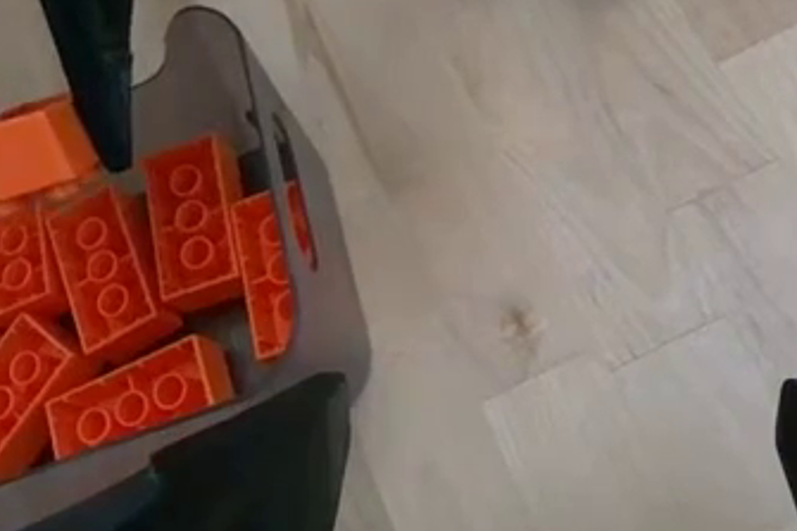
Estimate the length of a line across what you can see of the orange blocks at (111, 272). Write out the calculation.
Actual size ~ 3.6 cm
Edges: (65, 290), (151, 257)
Size in the image = sqrt((151 - 65)**2 + (290 - 257)**2) = 92 px
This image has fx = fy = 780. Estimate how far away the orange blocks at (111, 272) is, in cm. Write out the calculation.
Distance = focal length * actual size / size in the image = 780 * 3.6 / 92 = 30.5 cm
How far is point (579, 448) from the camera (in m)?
0.271
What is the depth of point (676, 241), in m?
0.286
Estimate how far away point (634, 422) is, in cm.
27.0
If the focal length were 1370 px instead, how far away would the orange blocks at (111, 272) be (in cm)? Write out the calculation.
Distance = focal length * actual size / size in the image = 1370 * 3.6 / 92 = 53.6 cm
